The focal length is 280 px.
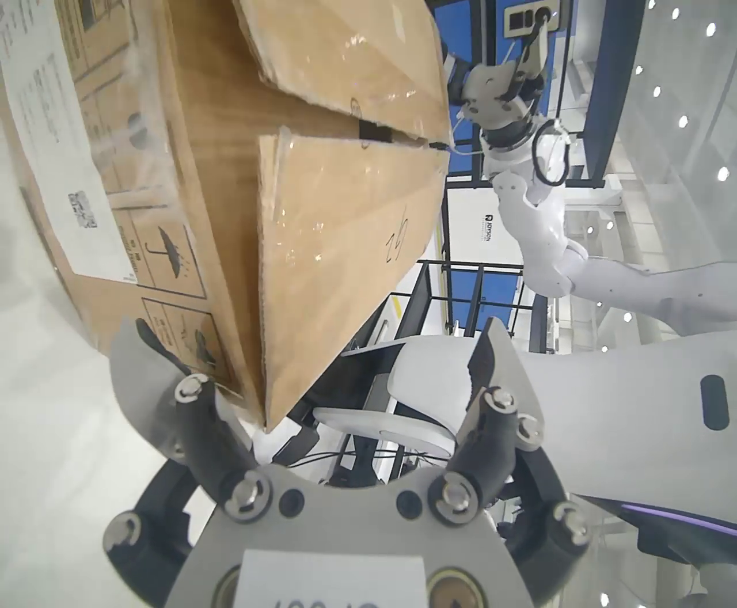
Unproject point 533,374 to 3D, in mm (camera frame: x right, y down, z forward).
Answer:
(294, 106, 438)

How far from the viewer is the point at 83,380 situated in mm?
184

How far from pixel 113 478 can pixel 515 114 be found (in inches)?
20.08

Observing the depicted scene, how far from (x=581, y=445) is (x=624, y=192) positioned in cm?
593.7

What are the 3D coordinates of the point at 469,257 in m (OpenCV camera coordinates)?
(1.516, -0.664, 3.543)

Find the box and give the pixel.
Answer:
(321,230)

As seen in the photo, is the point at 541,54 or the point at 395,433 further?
the point at 395,433

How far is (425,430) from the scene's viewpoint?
0.50 m

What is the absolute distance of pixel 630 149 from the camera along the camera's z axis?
13.381 feet

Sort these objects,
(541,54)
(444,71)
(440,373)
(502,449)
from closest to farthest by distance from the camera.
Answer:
(502,449) < (541,54) < (444,71) < (440,373)

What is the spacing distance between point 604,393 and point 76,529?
59.3 centimetres

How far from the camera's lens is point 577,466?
358 millimetres

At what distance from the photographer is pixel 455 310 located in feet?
11.90

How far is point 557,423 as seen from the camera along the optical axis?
38.3cm

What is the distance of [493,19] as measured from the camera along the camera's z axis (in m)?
0.78

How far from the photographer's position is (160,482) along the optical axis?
7.4 cm

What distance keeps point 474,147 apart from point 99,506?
106.9 cm

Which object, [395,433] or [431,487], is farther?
[395,433]
